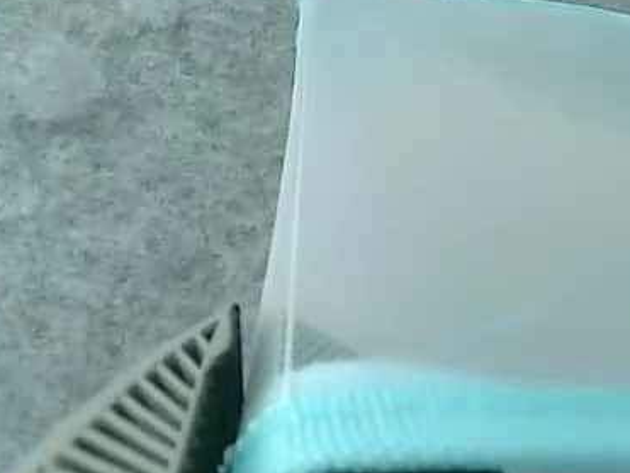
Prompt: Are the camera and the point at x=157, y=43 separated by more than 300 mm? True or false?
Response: false

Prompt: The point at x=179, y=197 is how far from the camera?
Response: The camera is 22.0 cm from the point at x=179, y=197.

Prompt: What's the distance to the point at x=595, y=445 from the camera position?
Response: It's about 9.9 cm away.

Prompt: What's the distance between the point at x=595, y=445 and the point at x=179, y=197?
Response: That's roughly 14.8 cm.

